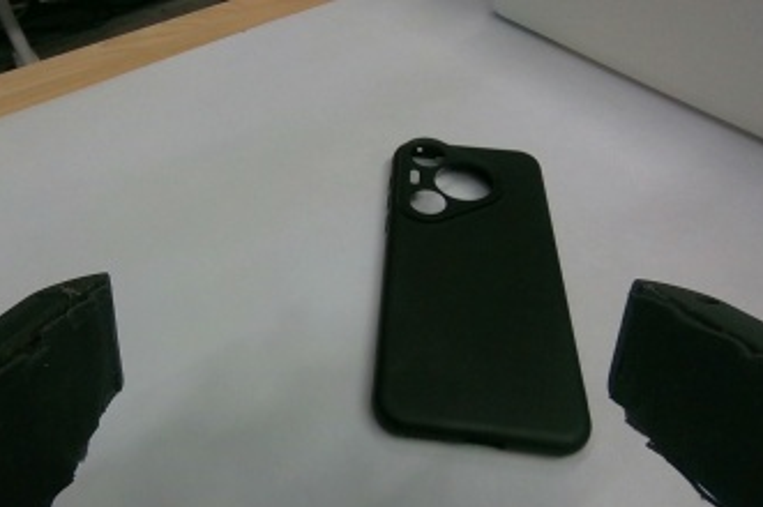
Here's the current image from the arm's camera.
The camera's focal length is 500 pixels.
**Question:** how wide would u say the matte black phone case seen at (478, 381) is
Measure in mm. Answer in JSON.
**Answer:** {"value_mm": 76}

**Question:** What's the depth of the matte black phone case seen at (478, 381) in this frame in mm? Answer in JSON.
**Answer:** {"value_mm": 187}

